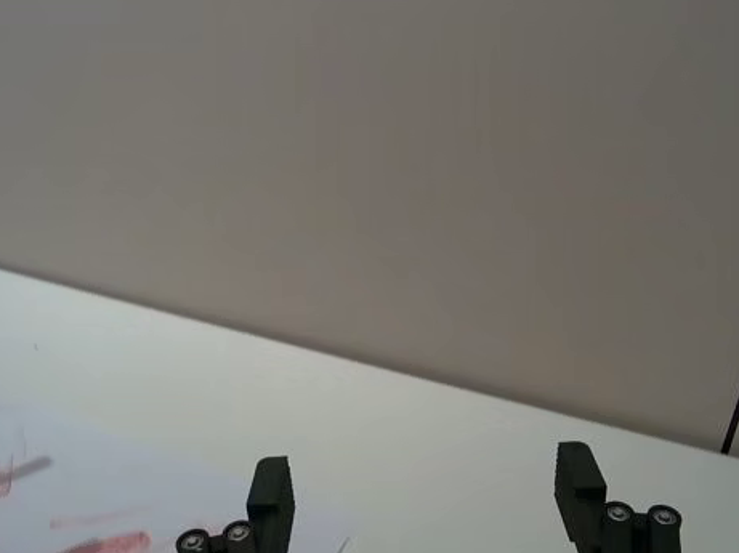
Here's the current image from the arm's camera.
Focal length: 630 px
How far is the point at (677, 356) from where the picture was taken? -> 41 centimetres
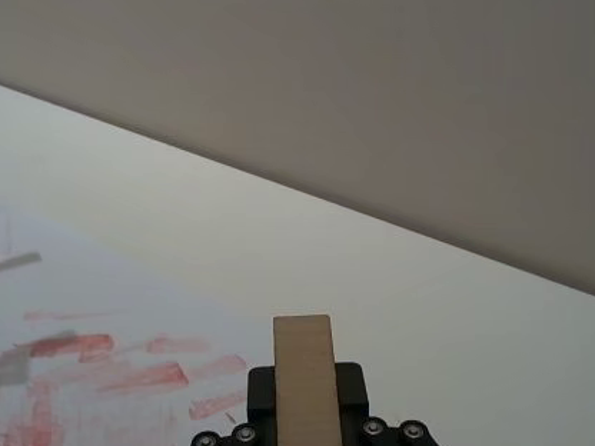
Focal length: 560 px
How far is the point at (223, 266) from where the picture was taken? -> 36 centimetres
